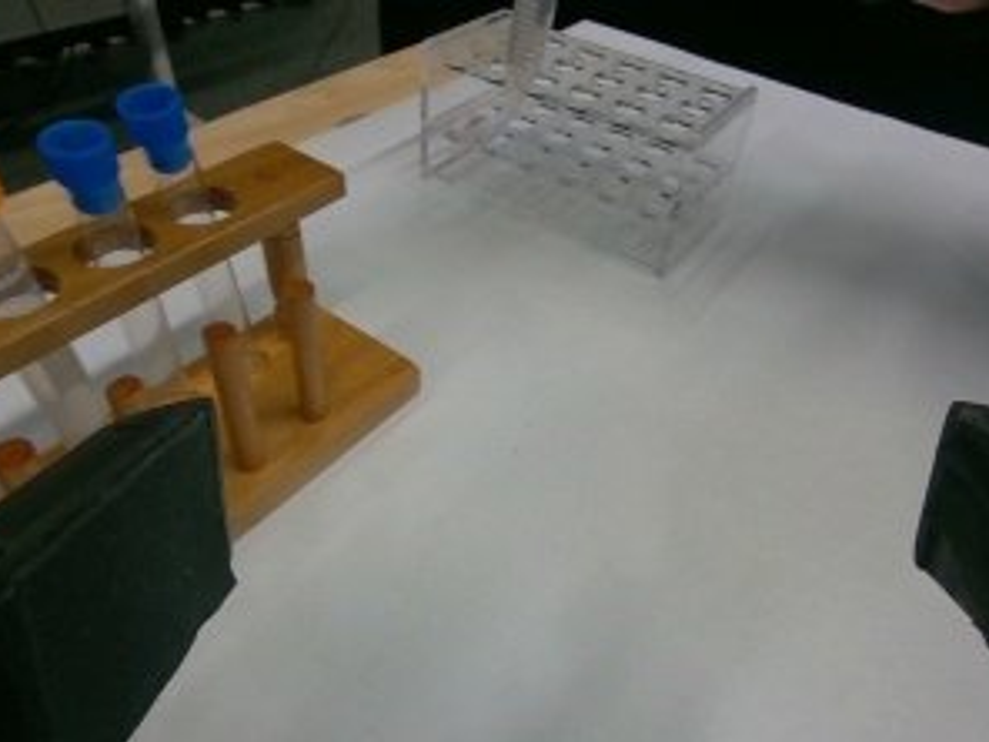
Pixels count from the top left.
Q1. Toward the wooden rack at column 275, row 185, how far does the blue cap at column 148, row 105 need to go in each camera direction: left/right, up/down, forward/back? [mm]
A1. right: 23, down: 11 and forward: 38

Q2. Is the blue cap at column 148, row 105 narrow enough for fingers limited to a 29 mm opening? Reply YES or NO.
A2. YES

